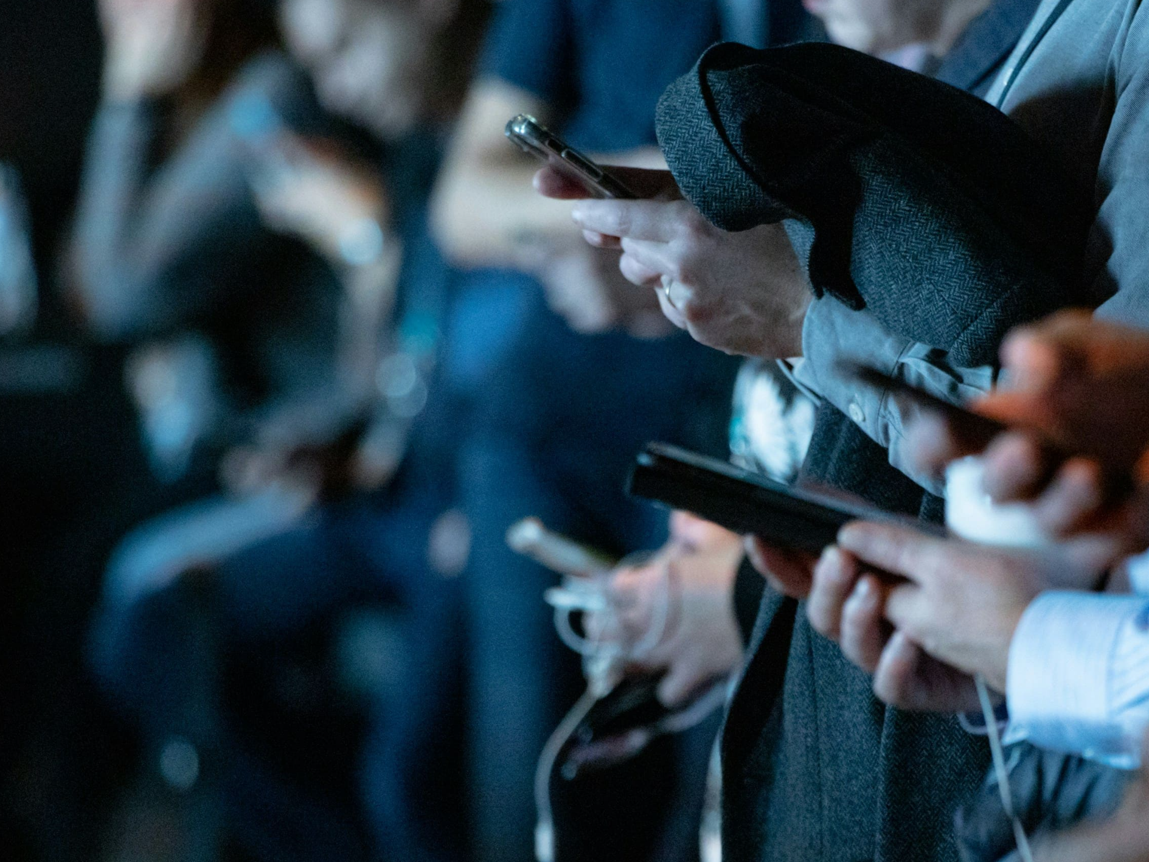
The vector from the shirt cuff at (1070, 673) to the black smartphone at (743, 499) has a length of 7.5 inches.
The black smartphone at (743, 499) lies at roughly 37.9 inches from the camera.
